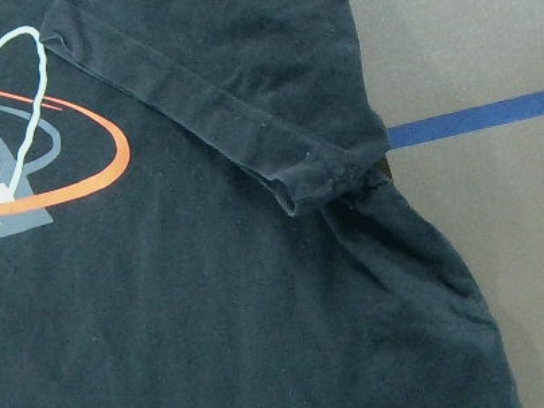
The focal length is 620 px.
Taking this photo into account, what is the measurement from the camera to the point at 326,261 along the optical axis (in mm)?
280

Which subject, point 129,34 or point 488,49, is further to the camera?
point 129,34

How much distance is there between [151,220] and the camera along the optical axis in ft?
1.011

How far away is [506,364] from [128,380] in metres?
0.176

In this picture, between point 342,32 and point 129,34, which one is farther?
point 129,34

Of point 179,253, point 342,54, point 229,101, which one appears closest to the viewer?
point 342,54

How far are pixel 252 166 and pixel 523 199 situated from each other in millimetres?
115

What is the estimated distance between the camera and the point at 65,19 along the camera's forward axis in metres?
0.314

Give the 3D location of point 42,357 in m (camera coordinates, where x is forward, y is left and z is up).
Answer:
(0.328, 0.117, -0.078)

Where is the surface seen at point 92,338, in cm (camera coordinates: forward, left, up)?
(31.9, 8.9, -6.7)

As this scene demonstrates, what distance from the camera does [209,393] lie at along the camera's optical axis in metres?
0.300

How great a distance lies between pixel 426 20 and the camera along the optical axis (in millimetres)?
269

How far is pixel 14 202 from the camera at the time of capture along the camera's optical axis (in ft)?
1.096

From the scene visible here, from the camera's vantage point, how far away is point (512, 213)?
261 mm

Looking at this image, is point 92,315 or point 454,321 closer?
point 454,321

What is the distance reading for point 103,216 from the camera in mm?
317

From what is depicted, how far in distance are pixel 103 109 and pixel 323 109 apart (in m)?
0.126

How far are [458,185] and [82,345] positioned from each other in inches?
7.84

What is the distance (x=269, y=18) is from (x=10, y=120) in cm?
15.7

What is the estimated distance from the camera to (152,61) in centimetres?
30.0

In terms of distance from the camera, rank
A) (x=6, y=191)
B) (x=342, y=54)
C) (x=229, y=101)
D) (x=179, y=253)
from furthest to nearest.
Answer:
(x=6, y=191) → (x=179, y=253) → (x=229, y=101) → (x=342, y=54)

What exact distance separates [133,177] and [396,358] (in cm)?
15.1

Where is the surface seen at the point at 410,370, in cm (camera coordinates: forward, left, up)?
(26.7, -5.8, -7.0)
